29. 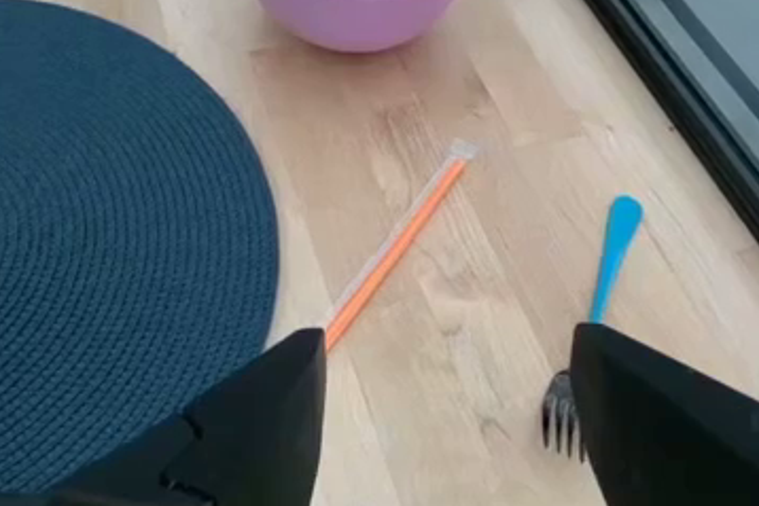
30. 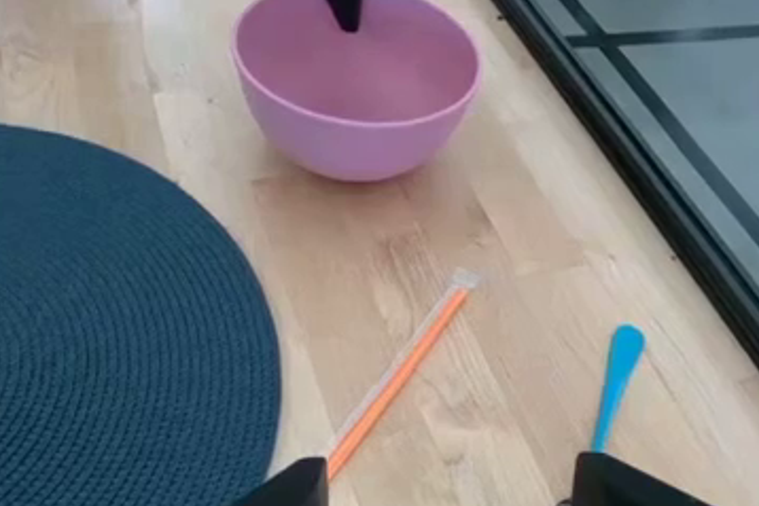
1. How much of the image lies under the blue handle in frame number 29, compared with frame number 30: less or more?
more
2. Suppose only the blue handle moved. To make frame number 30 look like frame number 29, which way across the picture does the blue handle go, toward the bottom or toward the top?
toward the top
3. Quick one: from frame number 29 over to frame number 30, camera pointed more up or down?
up
